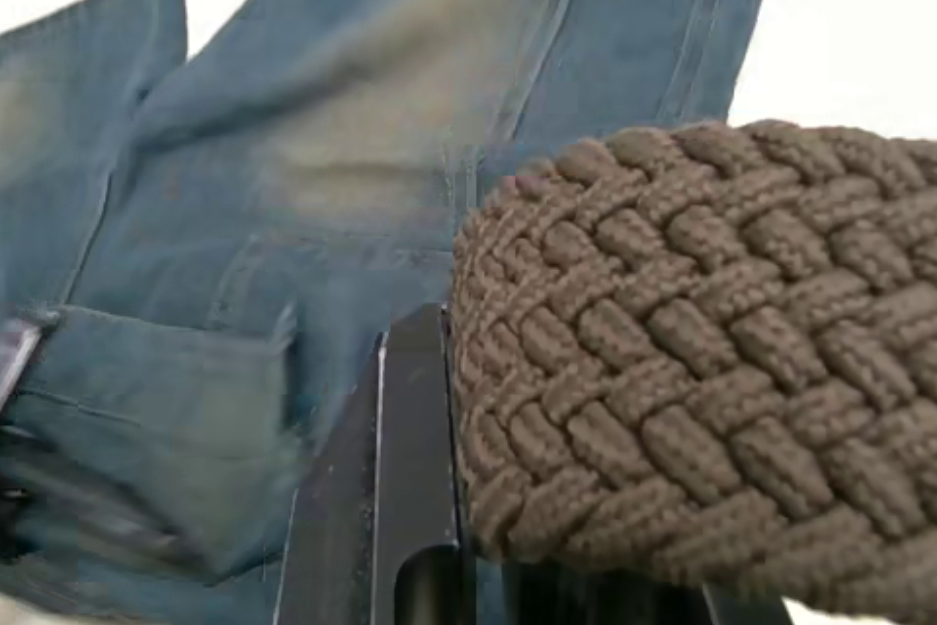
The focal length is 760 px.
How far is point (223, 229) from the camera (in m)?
0.357
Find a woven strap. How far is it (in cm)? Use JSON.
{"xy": [768, 358], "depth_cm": 5.7}
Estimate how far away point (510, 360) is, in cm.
6.5
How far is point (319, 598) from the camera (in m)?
0.060
